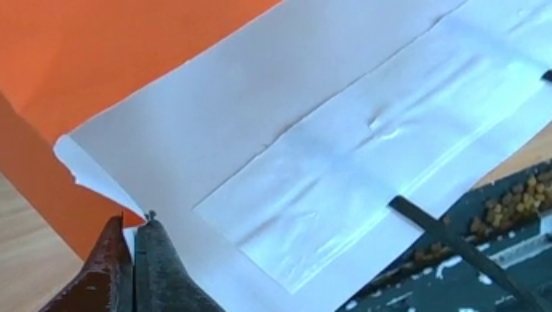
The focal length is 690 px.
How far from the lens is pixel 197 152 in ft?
0.717

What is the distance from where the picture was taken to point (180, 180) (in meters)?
0.211

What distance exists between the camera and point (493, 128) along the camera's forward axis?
245 mm

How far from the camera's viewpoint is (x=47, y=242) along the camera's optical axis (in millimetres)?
339

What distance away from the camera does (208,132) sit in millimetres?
224

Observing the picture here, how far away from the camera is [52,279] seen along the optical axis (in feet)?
1.118

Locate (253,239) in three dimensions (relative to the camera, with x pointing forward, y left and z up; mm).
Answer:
(206, 7, -24)

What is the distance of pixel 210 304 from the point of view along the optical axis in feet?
0.317

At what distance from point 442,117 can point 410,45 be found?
0.107 ft

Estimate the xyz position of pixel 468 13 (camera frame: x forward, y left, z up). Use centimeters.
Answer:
(27.3, -6.9, 5.3)

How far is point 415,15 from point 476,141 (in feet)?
0.188

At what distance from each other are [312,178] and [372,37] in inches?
2.72

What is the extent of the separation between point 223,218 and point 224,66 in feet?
0.207

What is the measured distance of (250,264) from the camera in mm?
202

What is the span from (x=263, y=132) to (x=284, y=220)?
3.2 centimetres

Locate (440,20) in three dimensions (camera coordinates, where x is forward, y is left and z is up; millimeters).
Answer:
(269, -59, 50)

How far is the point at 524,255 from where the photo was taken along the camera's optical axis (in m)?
0.495
